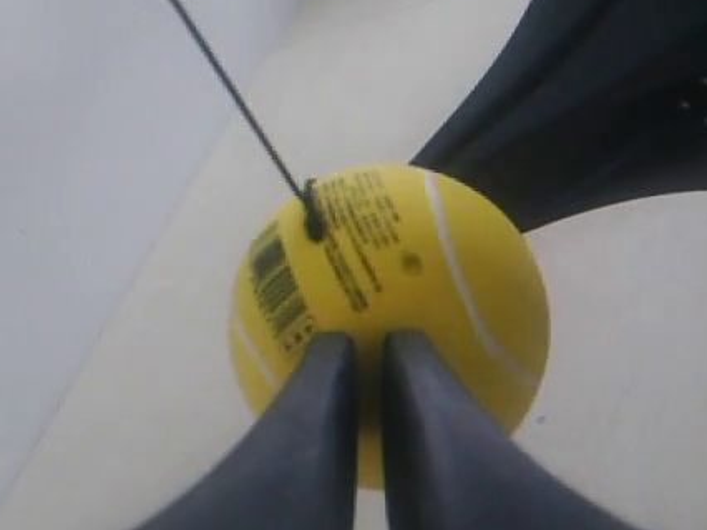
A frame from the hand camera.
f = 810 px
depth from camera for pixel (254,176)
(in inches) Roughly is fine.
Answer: 28
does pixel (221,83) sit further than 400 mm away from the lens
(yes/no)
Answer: yes
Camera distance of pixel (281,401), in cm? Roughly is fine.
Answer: 9
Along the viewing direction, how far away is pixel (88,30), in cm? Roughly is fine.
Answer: 65
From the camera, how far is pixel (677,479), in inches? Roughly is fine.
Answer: 14
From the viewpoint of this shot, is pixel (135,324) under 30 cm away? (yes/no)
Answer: no
